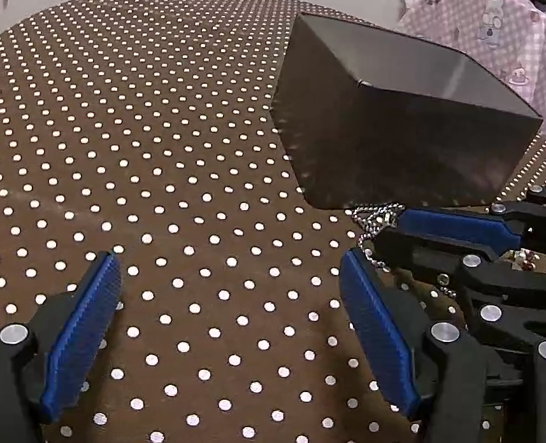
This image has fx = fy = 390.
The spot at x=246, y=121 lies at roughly 227 mm from the camera.
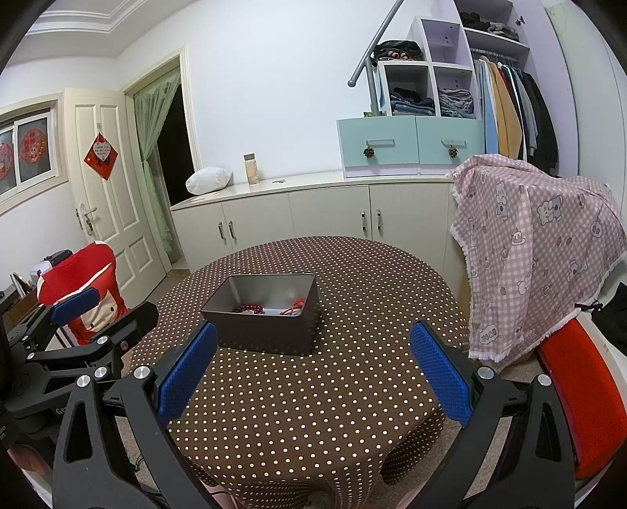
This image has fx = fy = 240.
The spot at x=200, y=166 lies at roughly 1609 mm from the camera.
